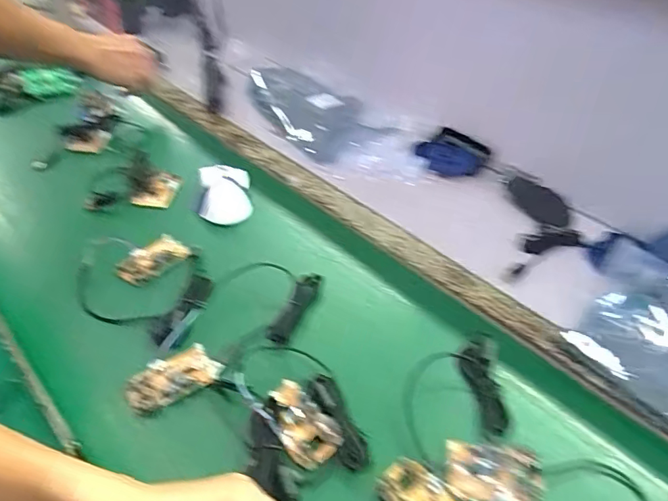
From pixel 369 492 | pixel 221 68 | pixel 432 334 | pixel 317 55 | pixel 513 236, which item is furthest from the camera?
pixel 317 55

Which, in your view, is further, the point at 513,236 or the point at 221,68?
the point at 221,68

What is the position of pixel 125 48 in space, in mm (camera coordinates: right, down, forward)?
(-352, -342, 817)

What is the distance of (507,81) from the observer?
3.129ft

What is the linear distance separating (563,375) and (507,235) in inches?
8.94

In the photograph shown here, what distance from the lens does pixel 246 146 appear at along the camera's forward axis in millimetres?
847

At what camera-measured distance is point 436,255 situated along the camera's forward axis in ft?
2.12

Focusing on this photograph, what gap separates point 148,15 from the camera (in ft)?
4.09

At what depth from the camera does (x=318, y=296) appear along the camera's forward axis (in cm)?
58.7

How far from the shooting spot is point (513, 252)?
2.211 feet

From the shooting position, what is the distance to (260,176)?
30.47 inches

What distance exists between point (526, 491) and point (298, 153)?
23.86 inches

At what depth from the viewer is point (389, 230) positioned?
676mm

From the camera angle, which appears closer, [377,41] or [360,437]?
[360,437]

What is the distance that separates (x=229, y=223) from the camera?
681mm

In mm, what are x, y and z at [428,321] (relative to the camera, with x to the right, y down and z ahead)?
(110, 82, 563)

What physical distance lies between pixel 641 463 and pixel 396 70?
102.9cm

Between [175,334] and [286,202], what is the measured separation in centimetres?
29.9

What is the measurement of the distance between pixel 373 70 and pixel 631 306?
94.1 centimetres

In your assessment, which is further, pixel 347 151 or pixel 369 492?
pixel 347 151

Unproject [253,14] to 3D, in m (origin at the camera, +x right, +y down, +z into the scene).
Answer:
(-0.239, -0.701, 1.433)

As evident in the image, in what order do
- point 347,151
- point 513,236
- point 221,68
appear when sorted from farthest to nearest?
point 221,68 > point 347,151 > point 513,236

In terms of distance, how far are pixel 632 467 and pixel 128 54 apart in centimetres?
90.3
